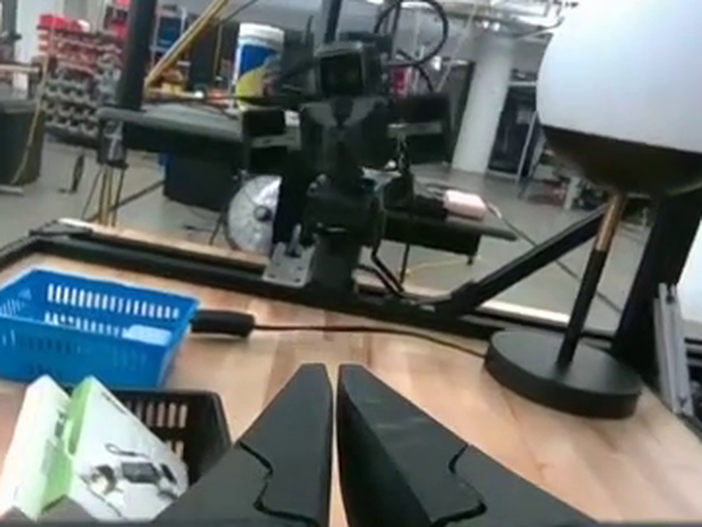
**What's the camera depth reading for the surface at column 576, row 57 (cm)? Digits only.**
65.9

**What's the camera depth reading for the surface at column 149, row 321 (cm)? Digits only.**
60.6

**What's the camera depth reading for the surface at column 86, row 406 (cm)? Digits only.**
33.8

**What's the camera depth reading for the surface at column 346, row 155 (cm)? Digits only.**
71.0

